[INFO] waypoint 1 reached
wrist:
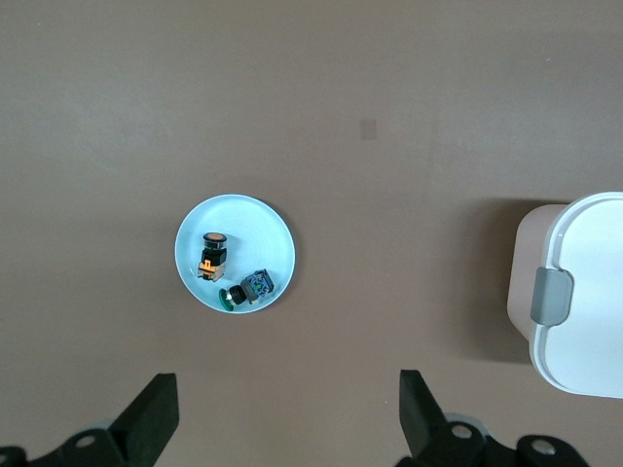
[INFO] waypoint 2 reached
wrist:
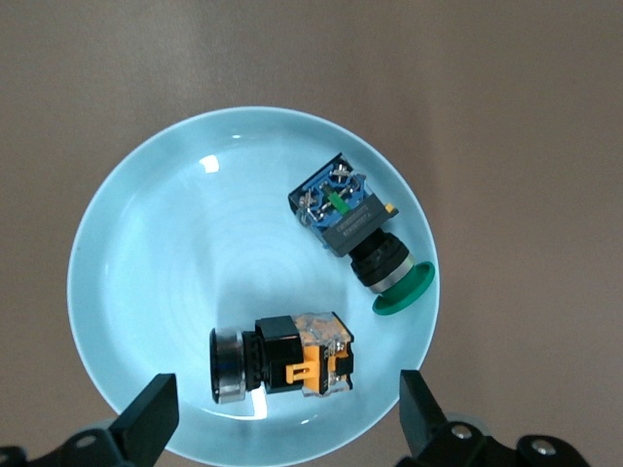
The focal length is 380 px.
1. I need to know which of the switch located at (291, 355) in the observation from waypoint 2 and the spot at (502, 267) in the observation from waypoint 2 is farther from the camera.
the spot at (502, 267) in the observation from waypoint 2
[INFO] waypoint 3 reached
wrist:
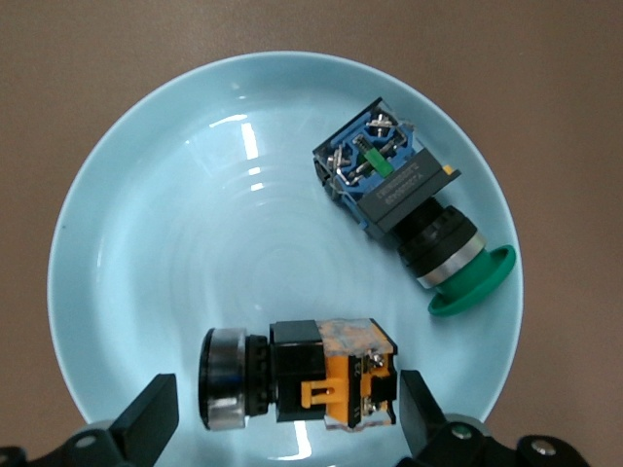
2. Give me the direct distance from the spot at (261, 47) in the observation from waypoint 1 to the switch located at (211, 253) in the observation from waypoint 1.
30.4 cm
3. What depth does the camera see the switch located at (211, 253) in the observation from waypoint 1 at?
54.9 cm
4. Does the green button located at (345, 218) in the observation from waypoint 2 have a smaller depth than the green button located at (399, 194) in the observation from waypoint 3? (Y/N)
N
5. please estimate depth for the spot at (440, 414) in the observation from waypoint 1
11.6 cm
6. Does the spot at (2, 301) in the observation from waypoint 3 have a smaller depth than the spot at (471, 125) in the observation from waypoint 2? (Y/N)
Y
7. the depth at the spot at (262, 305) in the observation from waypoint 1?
57.5 cm
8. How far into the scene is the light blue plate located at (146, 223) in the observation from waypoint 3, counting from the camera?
16.3 cm
